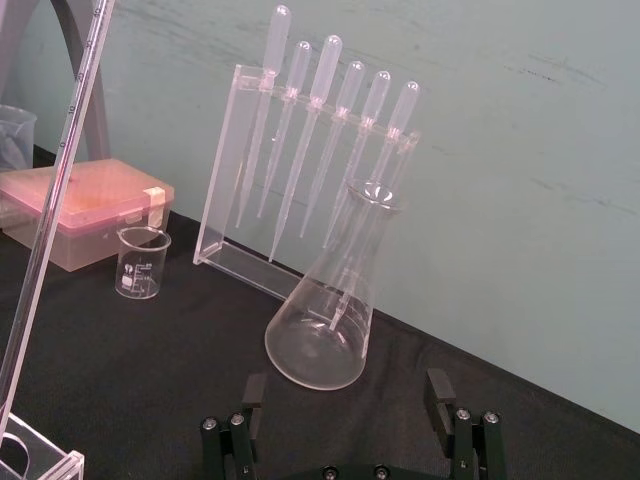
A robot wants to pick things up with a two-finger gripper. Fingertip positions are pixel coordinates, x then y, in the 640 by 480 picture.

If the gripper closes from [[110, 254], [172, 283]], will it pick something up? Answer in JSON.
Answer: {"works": true}

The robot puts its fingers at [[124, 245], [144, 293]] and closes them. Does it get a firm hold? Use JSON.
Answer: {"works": true}

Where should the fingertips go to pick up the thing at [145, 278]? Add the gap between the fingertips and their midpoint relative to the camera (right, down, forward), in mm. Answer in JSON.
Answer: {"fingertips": [[100, 263], [178, 270]], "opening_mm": 60, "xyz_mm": [-153, 17, 328]}

